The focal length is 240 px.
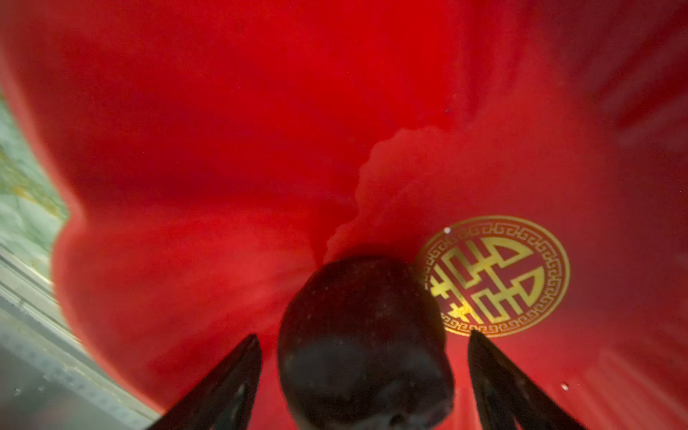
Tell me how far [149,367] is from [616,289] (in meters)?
0.169

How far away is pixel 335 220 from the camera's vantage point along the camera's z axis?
0.093 m

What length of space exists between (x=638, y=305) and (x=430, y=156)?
0.098 meters

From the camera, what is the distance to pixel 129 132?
0.162ft

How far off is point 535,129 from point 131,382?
14.8 centimetres

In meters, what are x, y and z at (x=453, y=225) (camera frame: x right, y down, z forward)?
(0.034, 0.006, 0.089)

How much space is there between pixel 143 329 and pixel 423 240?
0.099 m

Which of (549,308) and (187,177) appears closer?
(187,177)

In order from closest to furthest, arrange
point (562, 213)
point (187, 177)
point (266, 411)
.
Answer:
1. point (187, 177)
2. point (562, 213)
3. point (266, 411)

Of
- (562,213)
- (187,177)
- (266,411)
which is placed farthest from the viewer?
(266,411)

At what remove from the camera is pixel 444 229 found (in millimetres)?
91

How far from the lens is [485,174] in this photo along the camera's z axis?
0.080m

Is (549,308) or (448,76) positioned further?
(549,308)

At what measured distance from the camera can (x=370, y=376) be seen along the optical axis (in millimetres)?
59

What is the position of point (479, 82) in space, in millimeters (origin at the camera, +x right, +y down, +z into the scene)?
(32, -32, 65)

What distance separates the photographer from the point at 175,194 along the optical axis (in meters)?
0.060

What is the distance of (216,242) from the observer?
7.7 centimetres

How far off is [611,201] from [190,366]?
0.154 m

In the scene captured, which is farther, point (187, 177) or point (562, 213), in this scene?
point (562, 213)

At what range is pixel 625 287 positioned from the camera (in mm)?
89

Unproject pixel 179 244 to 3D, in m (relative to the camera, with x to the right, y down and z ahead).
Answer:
(-0.053, 0.010, 0.069)

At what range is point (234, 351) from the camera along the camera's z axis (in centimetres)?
7.7

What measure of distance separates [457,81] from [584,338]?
11.6 centimetres
